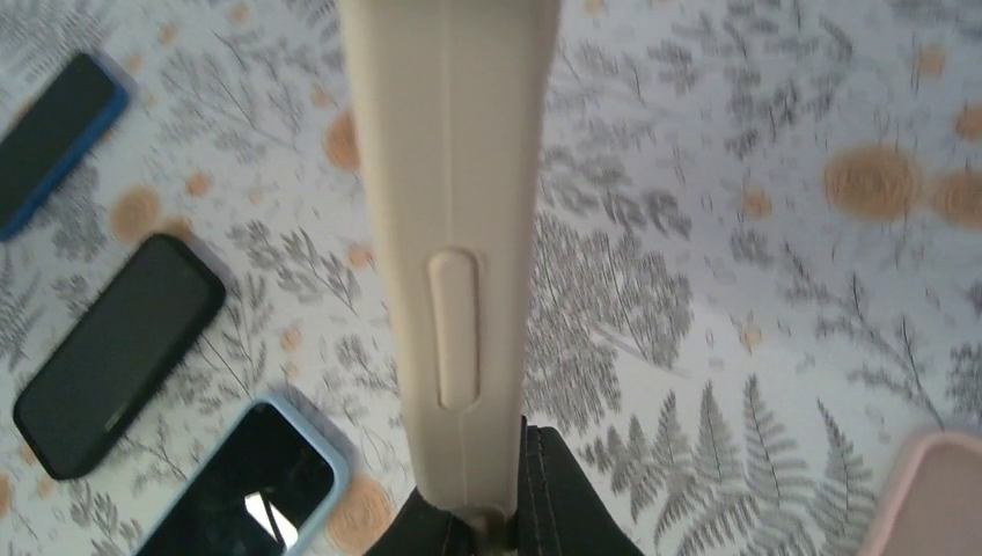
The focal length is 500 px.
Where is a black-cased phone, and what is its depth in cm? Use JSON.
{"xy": [83, 399], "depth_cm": 30.4}
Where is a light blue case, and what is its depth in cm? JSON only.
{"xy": [271, 399], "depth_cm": 27.4}
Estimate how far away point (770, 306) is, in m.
0.236
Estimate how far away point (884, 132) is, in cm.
24.1
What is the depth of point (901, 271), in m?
0.226
